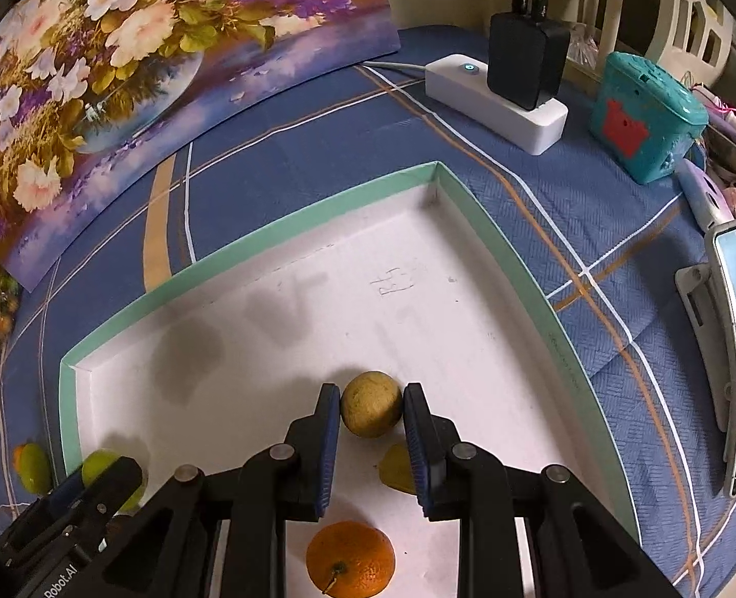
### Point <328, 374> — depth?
140 millimetres

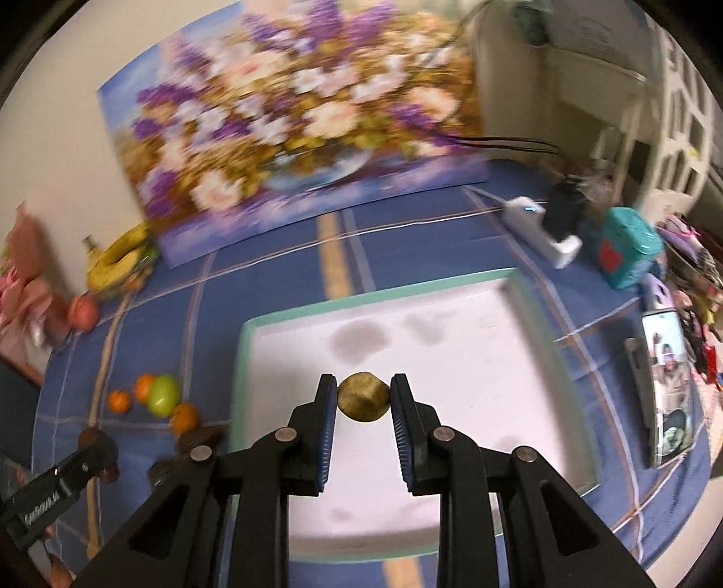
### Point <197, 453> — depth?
61 millimetres

